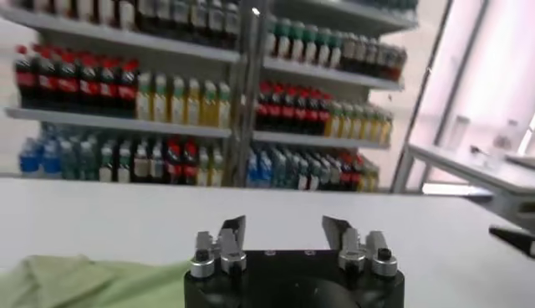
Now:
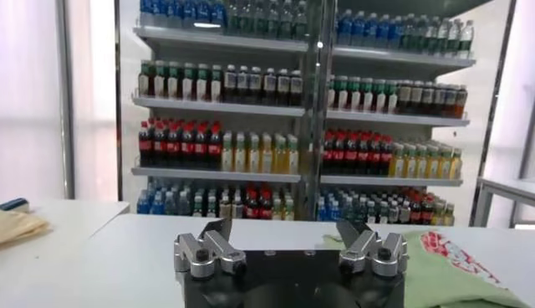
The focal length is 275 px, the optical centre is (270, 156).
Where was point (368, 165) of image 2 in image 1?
[304, 123]
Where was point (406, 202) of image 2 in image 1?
[338, 164]
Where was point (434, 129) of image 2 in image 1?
[371, 91]
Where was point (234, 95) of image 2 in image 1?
[152, 26]
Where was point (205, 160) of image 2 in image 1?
[114, 105]
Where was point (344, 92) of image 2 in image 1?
[286, 39]
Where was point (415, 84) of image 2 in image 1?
[360, 39]
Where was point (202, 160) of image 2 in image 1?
[111, 104]
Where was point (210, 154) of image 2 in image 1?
[121, 98]
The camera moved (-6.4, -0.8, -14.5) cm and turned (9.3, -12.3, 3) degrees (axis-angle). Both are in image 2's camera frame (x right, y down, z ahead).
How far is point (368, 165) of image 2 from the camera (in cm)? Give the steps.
Same point in image 1: (304, 123)
Lens distortion: small
With the camera's turn undone = (304, 123) rotated by (-9.3, 12.3, -3) degrees = (365, 164)
Shift in x = 365 − 368 = -3 px, too small to triangulate
Estimated depth ≈ 156.5 cm
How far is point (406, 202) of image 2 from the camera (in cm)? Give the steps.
Same point in image 1: (338, 164)
Lens distortion: small
With the camera's turn undone = (338, 164) rotated by (-9.3, 12.3, -3) degrees = (409, 206)
Shift in y = 206 − 202 = 4 px, too small to triangulate
Estimated depth ≈ 159.3 cm
